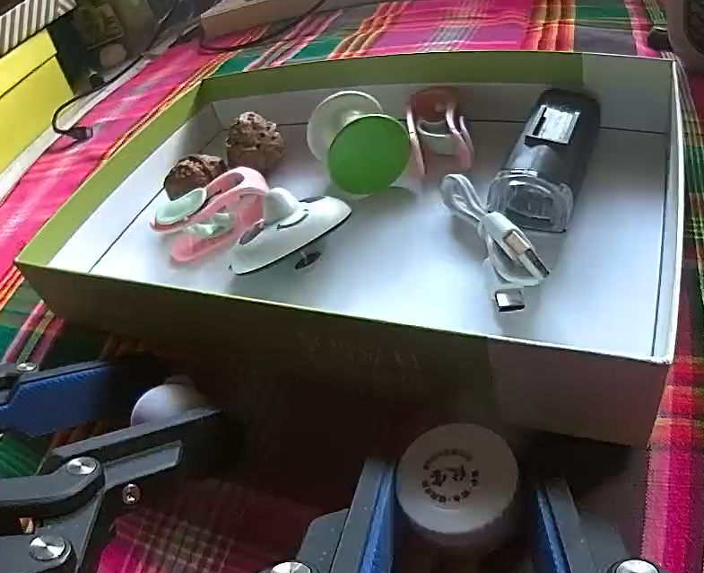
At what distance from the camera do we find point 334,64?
24.4 centimetres

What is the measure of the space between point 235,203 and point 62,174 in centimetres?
23.4

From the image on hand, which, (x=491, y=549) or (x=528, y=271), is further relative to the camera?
(x=528, y=271)

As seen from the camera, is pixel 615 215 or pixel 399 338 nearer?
pixel 399 338

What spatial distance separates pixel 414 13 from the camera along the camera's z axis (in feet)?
1.242

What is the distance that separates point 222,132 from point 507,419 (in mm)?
241

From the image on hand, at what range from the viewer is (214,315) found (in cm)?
15.2

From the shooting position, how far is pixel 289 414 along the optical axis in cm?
15.6

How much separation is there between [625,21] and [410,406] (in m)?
0.299

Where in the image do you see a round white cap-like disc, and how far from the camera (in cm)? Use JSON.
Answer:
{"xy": [457, 486], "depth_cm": 10.7}

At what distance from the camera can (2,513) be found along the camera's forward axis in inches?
3.40

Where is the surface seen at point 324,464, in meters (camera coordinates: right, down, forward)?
(-0.008, 0.047, 0.141)

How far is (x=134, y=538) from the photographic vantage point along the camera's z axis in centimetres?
14.1

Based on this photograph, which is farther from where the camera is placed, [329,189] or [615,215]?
[329,189]

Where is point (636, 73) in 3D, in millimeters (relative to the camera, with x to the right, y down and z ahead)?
(107, -86, 184)

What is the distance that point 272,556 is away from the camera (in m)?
0.126

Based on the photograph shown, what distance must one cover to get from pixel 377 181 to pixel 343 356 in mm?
94

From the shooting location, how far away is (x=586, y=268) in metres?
0.158
